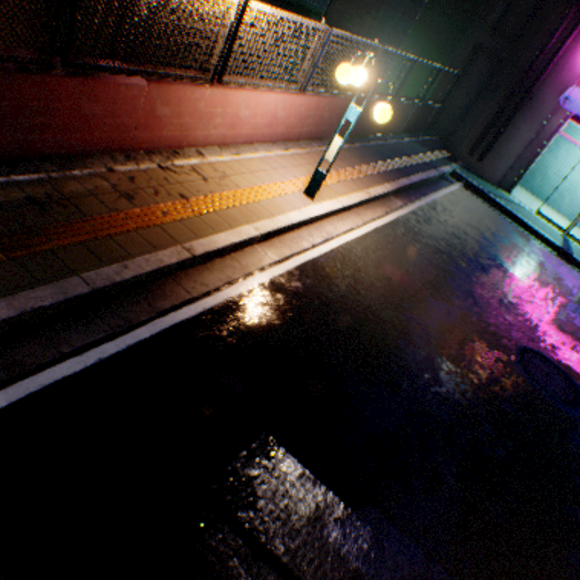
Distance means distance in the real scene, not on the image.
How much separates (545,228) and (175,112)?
13445 mm

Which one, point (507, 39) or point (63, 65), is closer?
point (63, 65)

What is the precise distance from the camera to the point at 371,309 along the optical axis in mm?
7140

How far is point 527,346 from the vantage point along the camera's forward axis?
8.66 m

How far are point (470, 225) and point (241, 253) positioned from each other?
8.33 m

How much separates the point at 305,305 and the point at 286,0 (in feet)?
91.9

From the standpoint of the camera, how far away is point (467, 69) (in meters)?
18.5

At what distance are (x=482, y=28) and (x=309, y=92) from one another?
11998 mm

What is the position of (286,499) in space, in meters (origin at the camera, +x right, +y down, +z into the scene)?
(-0.02, 1.79, 4.07)

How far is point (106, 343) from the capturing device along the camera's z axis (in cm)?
456

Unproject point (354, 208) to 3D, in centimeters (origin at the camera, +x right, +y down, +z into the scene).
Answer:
(131, -159, 980)

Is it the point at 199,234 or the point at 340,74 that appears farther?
the point at 340,74

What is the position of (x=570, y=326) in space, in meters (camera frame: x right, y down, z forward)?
(6.30, 0.84, 10.52)

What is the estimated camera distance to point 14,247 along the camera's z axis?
4676mm

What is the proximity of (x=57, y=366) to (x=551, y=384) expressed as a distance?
7.47m

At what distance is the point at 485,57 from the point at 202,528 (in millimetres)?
18945

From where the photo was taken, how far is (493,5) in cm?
1763

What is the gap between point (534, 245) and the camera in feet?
47.5

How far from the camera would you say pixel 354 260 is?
8.11 metres

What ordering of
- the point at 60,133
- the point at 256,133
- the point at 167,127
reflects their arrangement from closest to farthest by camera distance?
the point at 60,133 → the point at 167,127 → the point at 256,133

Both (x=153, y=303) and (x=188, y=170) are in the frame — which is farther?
(x=188, y=170)

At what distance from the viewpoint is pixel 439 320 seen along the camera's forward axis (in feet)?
25.8

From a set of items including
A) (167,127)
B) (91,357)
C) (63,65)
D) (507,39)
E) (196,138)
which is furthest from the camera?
(507,39)
